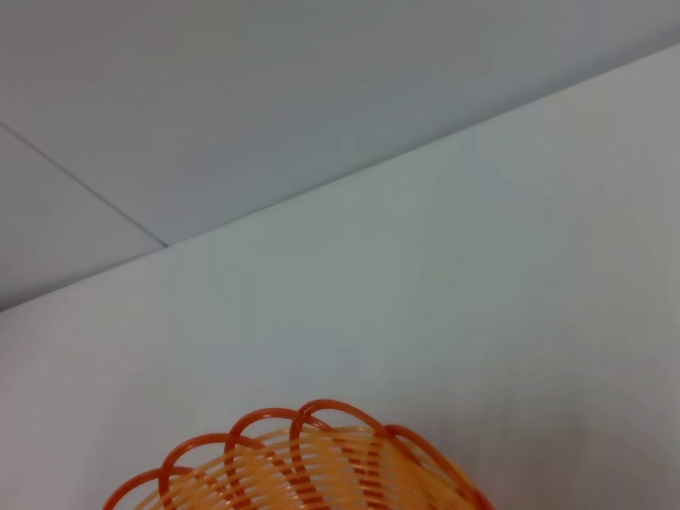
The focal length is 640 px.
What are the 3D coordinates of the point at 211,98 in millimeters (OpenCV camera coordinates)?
(-81, -95, 388)

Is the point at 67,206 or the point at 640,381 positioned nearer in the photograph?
the point at 640,381

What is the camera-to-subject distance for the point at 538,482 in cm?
22.2

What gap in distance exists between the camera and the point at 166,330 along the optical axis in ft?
1.505

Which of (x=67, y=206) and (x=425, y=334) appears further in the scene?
(x=67, y=206)

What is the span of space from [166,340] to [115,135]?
0.471 feet

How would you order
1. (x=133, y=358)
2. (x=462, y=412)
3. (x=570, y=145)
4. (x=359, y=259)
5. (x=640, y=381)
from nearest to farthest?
(x=640, y=381) < (x=462, y=412) < (x=570, y=145) < (x=359, y=259) < (x=133, y=358)

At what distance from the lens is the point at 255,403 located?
34.6cm

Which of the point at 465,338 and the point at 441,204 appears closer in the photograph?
the point at 465,338

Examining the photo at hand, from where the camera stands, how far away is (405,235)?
34.7 centimetres

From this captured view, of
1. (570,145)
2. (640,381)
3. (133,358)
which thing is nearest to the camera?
(640,381)

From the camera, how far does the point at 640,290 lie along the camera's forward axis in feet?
0.786

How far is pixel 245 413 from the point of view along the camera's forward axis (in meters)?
0.346

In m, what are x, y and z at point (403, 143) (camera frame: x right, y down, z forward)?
(0.034, -0.069, 0.392)

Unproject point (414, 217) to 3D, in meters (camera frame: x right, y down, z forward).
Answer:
(0.037, -0.022, 0.351)

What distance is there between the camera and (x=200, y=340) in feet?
1.379

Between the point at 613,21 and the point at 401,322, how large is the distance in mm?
171

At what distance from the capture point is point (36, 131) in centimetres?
44.9

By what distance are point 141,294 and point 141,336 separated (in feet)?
0.171

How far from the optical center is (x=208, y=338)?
415mm

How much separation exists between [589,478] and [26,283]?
61.6 centimetres

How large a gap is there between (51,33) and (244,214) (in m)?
0.174

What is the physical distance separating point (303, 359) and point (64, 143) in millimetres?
248
